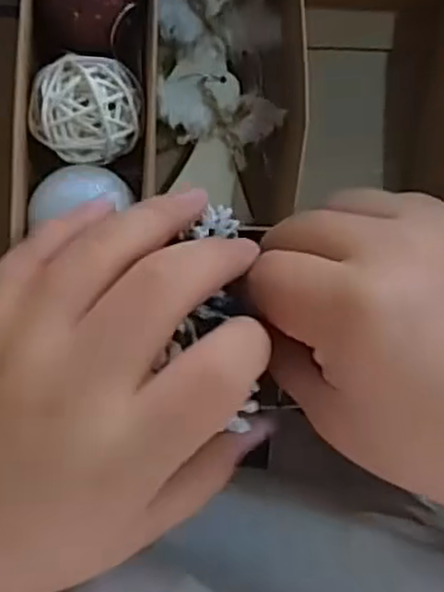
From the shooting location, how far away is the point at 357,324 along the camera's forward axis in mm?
195

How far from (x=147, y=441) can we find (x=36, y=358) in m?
0.04

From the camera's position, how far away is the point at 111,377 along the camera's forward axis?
196mm

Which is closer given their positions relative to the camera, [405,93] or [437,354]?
[437,354]

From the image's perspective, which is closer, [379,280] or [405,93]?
[379,280]

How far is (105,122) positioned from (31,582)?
0.14m

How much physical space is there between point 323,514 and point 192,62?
0.590 feet

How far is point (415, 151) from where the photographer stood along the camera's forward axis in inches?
11.42

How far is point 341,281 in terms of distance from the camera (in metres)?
0.20

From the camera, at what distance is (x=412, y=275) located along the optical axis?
197 mm

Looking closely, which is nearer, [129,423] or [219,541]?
[129,423]

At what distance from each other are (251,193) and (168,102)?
4.9 centimetres

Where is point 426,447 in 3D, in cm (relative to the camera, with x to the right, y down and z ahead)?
(5.8, 4.3, 21.0)

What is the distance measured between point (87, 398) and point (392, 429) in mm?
85

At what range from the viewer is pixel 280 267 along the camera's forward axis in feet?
0.71

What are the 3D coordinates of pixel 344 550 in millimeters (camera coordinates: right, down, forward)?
(44, 90, 268)

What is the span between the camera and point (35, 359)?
0.652ft

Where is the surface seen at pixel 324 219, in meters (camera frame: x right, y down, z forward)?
(0.032, -0.024, 0.225)

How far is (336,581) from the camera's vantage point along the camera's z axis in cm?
25.6

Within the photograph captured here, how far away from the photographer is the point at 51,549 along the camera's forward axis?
0.21 metres

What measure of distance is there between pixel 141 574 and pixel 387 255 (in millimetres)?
133
